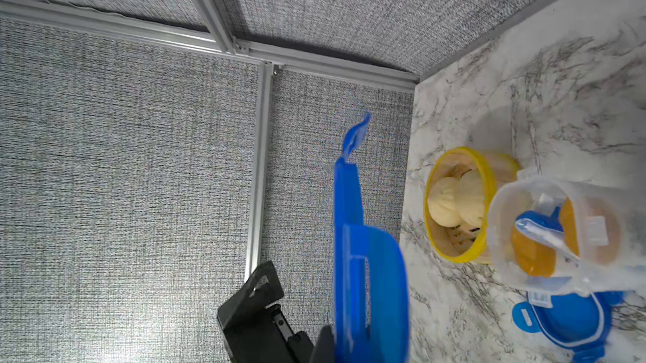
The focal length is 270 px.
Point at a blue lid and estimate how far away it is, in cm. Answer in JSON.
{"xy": [370, 353], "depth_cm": 7.6}
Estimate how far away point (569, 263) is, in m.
0.198
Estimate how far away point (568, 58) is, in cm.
31.6
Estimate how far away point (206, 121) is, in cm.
67.5
